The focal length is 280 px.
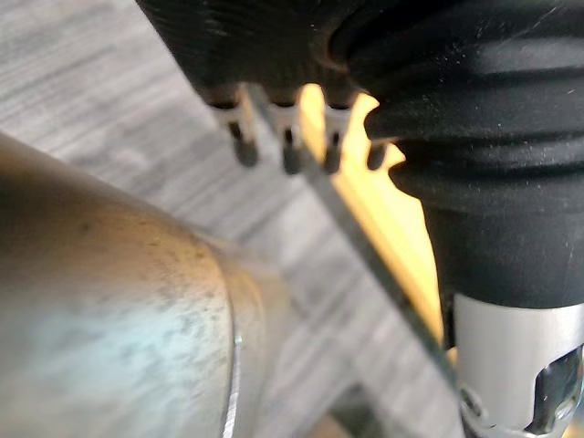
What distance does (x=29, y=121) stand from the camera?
38.8cm

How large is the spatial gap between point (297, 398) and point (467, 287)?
0.540 m

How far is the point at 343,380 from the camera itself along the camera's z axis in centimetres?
60.0

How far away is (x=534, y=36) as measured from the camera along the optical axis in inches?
2.80

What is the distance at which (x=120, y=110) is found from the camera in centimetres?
43.9

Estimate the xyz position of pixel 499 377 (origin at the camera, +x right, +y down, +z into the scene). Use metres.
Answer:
(0.085, 0.064, 0.118)

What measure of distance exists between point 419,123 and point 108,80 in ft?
1.709

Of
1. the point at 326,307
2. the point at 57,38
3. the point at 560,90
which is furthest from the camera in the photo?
the point at 326,307

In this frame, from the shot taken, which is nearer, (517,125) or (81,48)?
(517,125)

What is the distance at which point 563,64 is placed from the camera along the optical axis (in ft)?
0.239

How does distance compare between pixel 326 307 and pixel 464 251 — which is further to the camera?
pixel 326 307

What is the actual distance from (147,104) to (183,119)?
0.057 metres

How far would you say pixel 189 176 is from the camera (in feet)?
1.569

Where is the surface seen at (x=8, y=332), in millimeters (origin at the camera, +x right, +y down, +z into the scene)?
(-113, 41, 106)

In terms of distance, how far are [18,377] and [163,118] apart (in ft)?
1.475

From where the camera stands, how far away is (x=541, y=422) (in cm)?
11.8

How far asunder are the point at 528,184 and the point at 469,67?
39 millimetres

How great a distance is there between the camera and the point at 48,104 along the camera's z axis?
1.308ft

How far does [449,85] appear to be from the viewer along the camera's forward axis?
3.23 inches

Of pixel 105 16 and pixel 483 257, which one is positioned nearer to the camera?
pixel 483 257

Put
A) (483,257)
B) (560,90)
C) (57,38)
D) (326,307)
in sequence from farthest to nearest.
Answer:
(326,307), (57,38), (483,257), (560,90)

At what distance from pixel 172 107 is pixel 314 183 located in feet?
0.968

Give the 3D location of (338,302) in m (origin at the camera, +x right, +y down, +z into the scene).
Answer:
(0.083, 0.164, 0.603)
